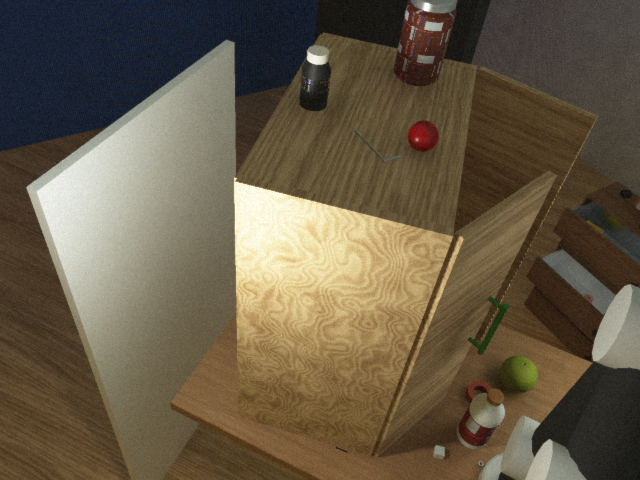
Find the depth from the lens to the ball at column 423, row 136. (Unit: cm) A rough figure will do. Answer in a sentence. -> The ball at column 423, row 136 sits 77 cm from the camera.
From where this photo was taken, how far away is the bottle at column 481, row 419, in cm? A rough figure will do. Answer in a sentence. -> From the lens, the bottle at column 481, row 419 is about 109 cm away.
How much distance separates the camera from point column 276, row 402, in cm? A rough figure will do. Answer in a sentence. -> In camera coordinates, point column 276, row 402 has a depth of 109 cm.
